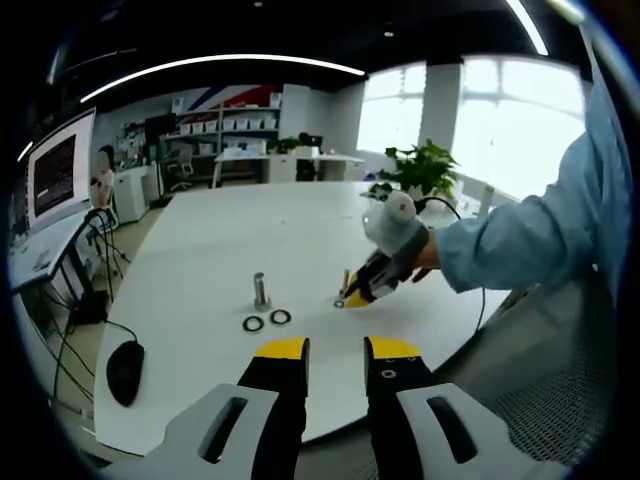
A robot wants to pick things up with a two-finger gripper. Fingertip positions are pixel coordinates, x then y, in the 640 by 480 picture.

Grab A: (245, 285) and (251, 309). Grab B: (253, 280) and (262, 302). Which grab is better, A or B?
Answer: B

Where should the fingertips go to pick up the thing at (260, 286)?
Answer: [[243, 295], [277, 286]]

